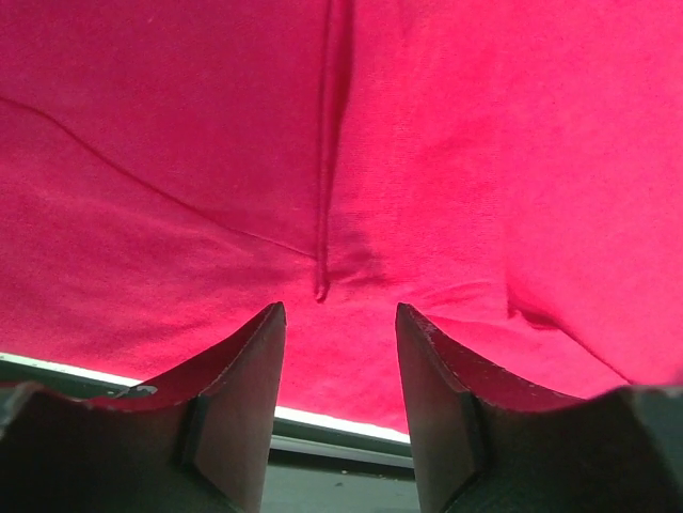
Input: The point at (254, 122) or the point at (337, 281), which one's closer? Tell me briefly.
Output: The point at (254, 122) is in front.
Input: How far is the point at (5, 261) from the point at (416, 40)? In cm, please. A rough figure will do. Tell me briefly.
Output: Approximately 13 centimeters.
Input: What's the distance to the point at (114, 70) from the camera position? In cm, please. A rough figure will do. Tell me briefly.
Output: Roughly 10 centimeters from the viewpoint.
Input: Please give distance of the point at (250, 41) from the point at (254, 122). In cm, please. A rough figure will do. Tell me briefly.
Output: Looks like 2 centimeters.
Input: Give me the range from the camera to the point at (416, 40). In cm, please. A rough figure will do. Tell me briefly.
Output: Estimated at 12 centimeters.
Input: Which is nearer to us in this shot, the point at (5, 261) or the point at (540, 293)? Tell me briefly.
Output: The closer one is the point at (5, 261).
